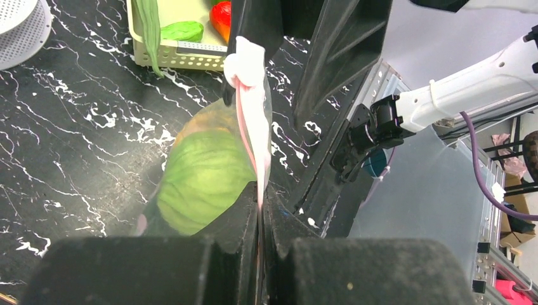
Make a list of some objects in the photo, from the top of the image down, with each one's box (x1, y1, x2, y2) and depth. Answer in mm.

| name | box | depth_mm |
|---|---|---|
| beige plastic basket | [127, 0, 227, 71] | 446 |
| green pepper | [136, 0, 164, 78] | 368 |
| green pepper | [161, 21, 204, 43] | 471 |
| cardboard box | [500, 174, 535, 248] | 1779 |

